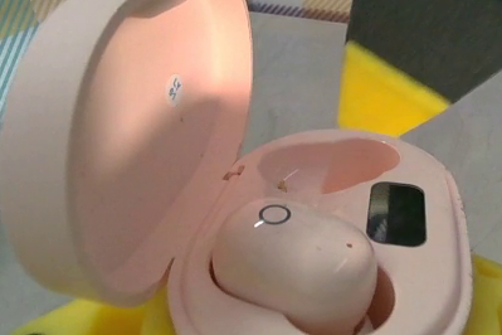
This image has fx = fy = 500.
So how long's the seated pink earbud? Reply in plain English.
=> Taking its longest dimension, the seated pink earbud measures about 0.8 in.
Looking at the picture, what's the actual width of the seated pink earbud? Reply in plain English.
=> From the image, the width of the seated pink earbud is estimated at 0.5 in.
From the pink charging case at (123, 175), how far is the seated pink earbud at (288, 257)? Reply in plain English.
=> The estimated distance from the seated pink earbud at (288, 257) to the pink charging case at (123, 175) is 1.0 in.
